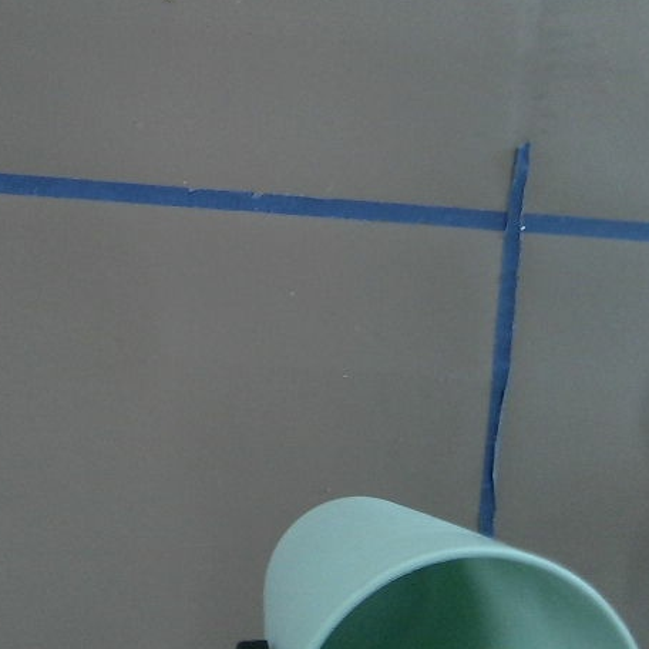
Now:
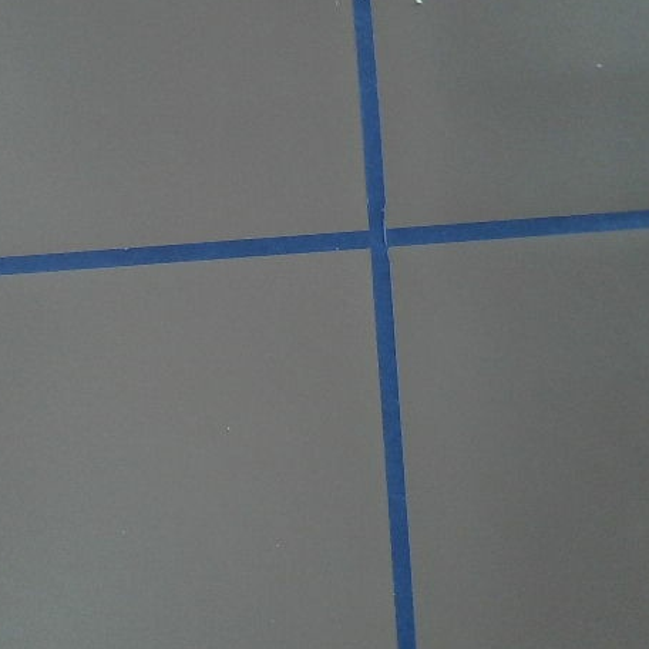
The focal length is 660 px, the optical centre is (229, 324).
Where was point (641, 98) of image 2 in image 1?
[10, 43]
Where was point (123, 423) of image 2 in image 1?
out of view
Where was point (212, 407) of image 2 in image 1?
out of view
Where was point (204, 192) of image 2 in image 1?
out of view
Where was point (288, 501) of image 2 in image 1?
out of view
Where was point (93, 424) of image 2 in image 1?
out of view
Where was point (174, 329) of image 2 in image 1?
out of view
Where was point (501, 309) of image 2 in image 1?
out of view
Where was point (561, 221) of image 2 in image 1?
out of view
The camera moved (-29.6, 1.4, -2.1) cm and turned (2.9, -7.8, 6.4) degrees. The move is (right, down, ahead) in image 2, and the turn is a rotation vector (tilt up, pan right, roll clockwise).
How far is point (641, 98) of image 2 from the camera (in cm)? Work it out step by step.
In image 1: (10, 43)
Lens distortion: small
Without the rotation = (10, 43) rotated by (-2.9, 7.8, -6.4) degrees = (83, 111)
Disparity in x = 83 - 641 = -558 px
Pixels from centre = 83 - 229 = -146 px
Depth = (focal length × move right - pixels from centre × move ahead) / disparity = (660 × (-29.6) - (-146) × (-2.1)) / (-558) = (-19536 - 306.6) / (-558) = -19842.6 / (-558) = 35.6 cm
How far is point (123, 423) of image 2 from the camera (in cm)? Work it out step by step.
In image 1: out of view, so can't triangulate
Estimated depth ≈ 37.0 cm
